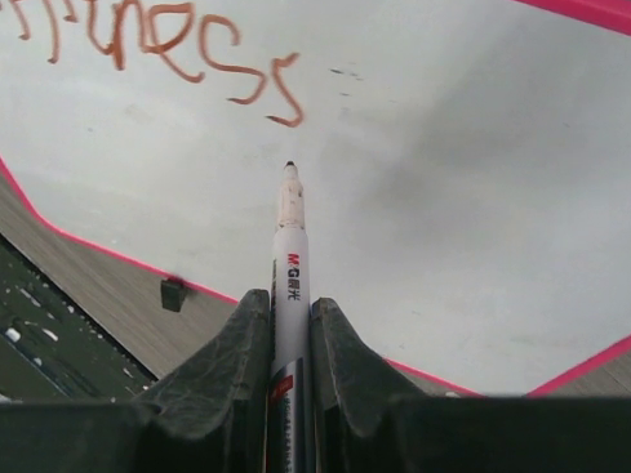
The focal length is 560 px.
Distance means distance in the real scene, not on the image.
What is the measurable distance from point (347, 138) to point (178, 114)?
2.83 inches

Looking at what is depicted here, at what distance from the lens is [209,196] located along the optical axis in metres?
0.27

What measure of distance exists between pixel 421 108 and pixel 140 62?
0.346 feet

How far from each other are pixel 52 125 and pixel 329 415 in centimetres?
24.8

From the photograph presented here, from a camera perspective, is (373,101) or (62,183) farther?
(62,183)

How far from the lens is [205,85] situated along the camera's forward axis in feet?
0.66

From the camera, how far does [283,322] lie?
127mm

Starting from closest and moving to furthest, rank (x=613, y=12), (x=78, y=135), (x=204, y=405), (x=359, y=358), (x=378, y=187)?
1. (x=204, y=405)
2. (x=359, y=358)
3. (x=613, y=12)
4. (x=378, y=187)
5. (x=78, y=135)

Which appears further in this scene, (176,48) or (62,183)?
(62,183)

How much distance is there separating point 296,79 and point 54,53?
0.349 feet

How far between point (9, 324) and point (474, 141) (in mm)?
408

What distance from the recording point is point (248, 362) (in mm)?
95

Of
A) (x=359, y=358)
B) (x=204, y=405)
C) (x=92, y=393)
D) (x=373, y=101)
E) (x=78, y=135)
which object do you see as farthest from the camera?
(x=92, y=393)

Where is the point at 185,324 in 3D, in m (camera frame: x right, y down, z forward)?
(-0.098, 0.066, 0.417)

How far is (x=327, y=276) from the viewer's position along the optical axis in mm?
297

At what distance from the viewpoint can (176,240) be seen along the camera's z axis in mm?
333

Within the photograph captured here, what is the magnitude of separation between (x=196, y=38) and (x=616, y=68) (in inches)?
4.92

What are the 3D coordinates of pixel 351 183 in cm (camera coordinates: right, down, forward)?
(1.4, -2.1, 22.0)

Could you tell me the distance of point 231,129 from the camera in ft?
0.72

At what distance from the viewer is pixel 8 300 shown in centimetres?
43.7

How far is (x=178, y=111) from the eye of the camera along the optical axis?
22.2 cm

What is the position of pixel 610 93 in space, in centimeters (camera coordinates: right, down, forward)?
(7.7, -3.7, 14.7)

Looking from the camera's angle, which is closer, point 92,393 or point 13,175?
point 13,175
